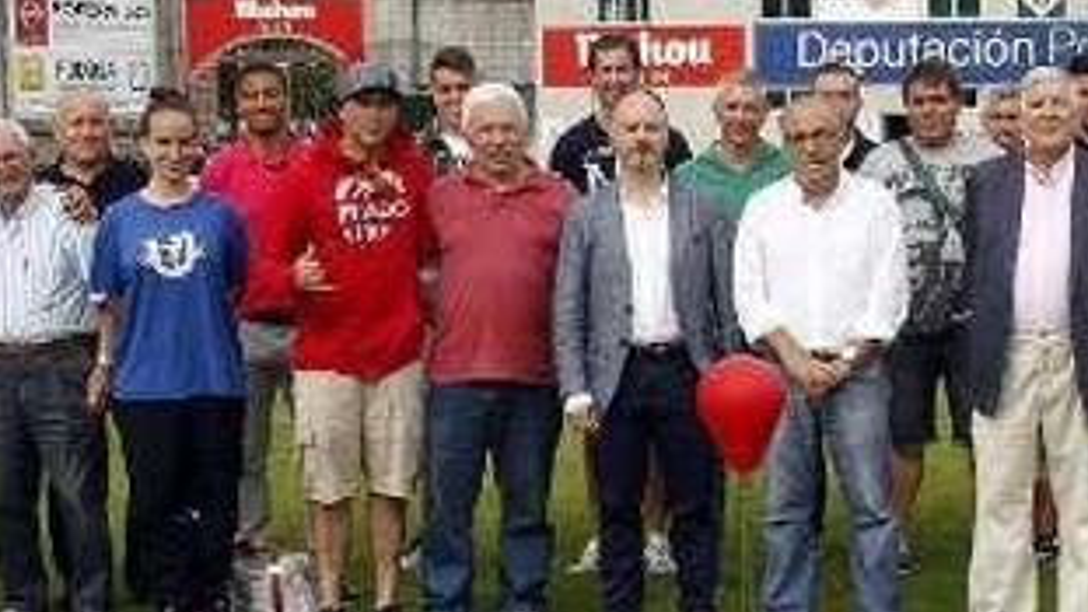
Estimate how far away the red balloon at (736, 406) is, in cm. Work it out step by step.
Endpoints: (741, 352), (741, 475)
Actual size ≈ 36.5 cm
Apparent size = 475 − 352 = 123 px
Focal length ≈ 2310 px
Depth = focal length × actual size / apparent size = 2310 × 36.5 / 123 = 685.5 cm
